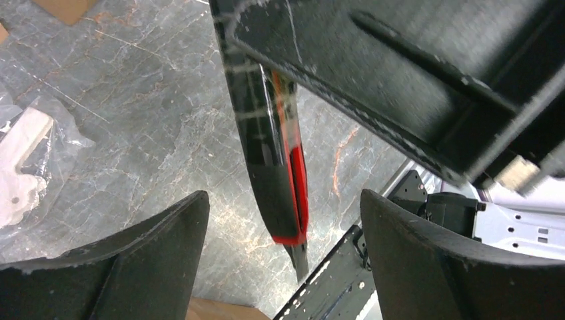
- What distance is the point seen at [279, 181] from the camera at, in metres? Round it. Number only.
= 0.11
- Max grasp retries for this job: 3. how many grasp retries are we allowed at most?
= At most 3 grasp retries are allowed.
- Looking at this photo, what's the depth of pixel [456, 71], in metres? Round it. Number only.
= 0.07
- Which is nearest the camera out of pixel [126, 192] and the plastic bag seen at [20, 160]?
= plastic bag seen at [20, 160]
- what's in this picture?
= A wrist-camera view of a grey speckled surface with a long glossy black and red object, a big black tray-like item, and some plastic wrapping around the edges.
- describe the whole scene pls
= Two dark gripper fingers reach in from the bottom over a grey, marble-patterned surface, with a long glossy black and red object above and between them. A large black tray-like piece fills the upper right, and there is white plastic with black items below it. A clear plastic bag with something whitish in it lies on the left, and bits of brown cardboard show at the edges.
